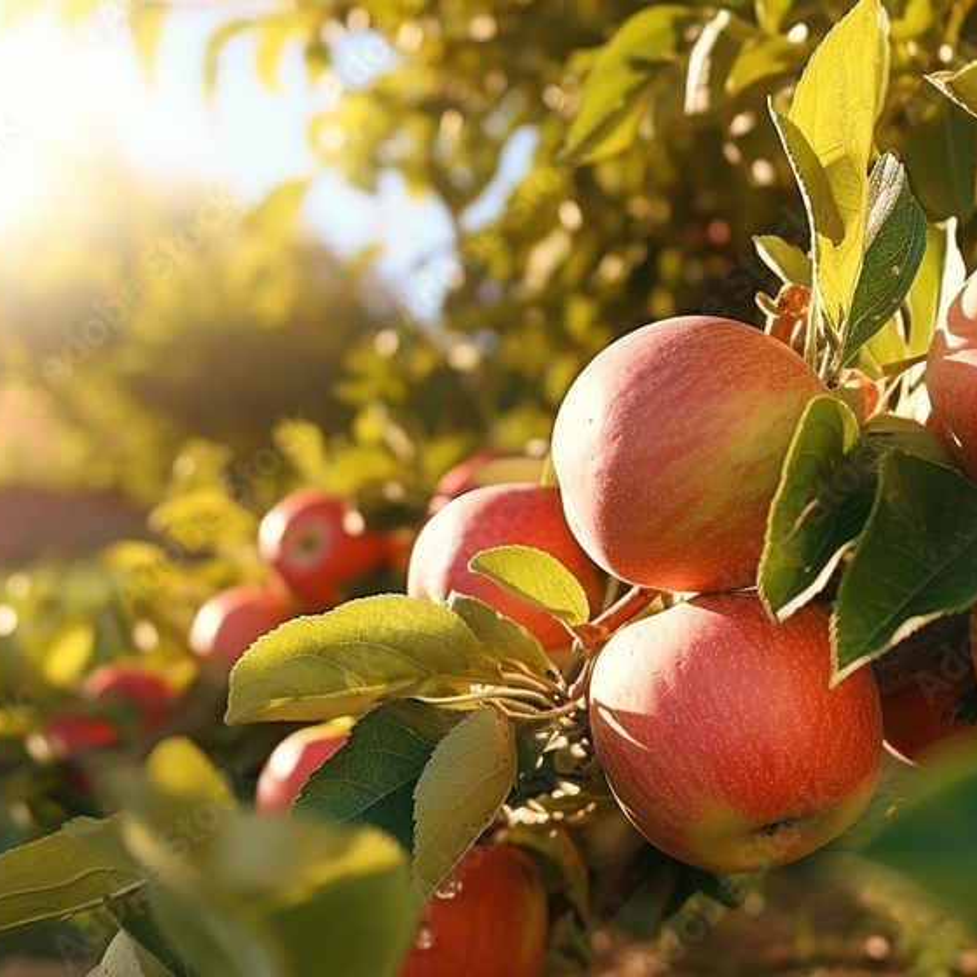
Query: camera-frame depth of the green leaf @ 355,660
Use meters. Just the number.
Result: 0.409
